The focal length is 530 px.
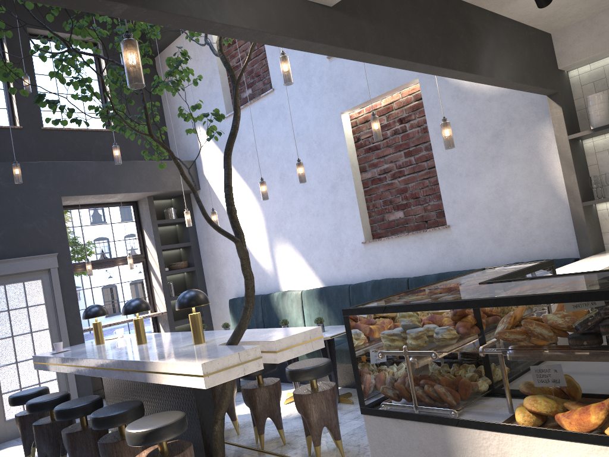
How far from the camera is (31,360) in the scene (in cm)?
678

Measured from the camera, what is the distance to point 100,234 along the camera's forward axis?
840 cm

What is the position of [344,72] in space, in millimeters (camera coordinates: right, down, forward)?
(473, -1926, 6304)

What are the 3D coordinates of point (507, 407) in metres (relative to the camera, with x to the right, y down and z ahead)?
(0.67, 0.58, 1.75)

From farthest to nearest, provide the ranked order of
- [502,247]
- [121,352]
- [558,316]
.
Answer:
[502,247] → [121,352] → [558,316]

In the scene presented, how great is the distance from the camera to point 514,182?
4.93m

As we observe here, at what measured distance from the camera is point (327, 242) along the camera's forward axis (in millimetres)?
6802

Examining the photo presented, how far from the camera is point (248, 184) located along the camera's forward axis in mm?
7898

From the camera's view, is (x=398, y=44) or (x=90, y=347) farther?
(x=90, y=347)

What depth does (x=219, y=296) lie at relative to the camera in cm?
879

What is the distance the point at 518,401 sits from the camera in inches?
67.6

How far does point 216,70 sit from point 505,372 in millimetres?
7392

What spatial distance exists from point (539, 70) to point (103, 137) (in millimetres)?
6884

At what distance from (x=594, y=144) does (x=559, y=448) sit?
3.50 metres

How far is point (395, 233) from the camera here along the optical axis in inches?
243

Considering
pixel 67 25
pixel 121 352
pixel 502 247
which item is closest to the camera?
pixel 67 25

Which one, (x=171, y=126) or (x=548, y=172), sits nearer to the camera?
(x=548, y=172)

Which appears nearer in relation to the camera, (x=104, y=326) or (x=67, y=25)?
(x=67, y=25)

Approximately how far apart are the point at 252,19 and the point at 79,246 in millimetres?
6894

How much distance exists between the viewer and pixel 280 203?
24.3 feet

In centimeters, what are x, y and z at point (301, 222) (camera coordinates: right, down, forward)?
(-4, -14, 713)

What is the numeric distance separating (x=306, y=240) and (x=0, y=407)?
4.32 meters

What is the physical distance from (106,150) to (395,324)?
7718mm
